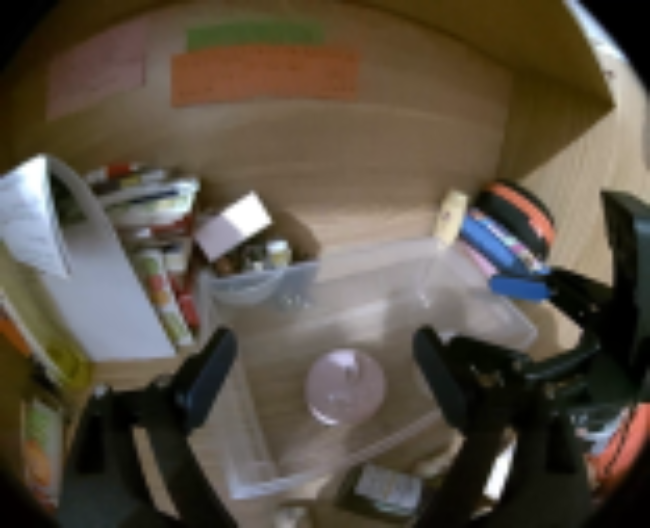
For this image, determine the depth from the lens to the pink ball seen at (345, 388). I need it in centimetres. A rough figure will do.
16
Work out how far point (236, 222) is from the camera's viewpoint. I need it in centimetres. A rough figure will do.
21
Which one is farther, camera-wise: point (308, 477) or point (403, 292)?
point (403, 292)
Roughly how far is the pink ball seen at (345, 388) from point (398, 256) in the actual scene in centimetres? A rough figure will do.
15
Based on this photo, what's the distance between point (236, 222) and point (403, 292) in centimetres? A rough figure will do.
21
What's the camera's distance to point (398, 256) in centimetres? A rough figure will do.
25
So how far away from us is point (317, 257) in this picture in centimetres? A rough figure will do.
36
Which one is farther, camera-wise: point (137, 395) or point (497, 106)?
point (497, 106)
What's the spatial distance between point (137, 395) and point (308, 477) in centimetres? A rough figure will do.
8
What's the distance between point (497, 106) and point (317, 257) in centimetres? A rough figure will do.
42
